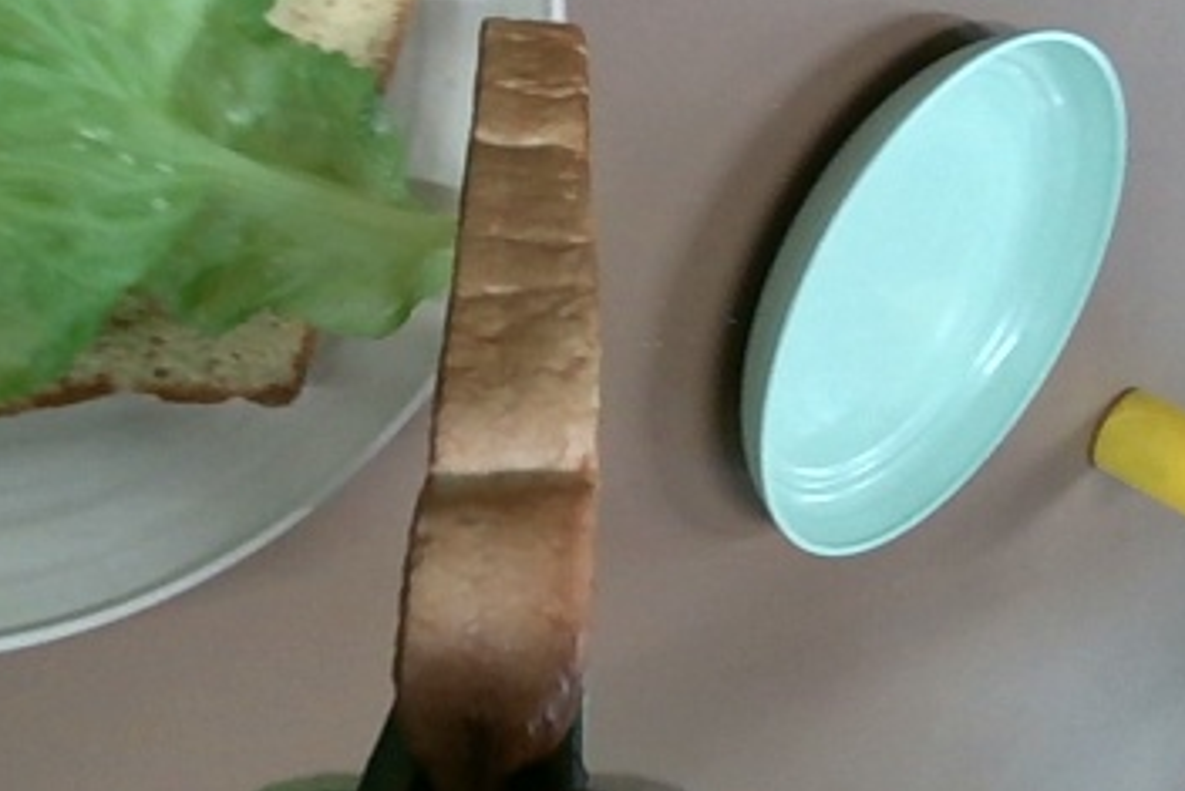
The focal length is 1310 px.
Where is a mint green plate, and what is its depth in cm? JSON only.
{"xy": [944, 247], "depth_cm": 47.7}
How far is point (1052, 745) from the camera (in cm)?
88.8
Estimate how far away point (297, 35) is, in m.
0.242
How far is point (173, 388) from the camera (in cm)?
26.1
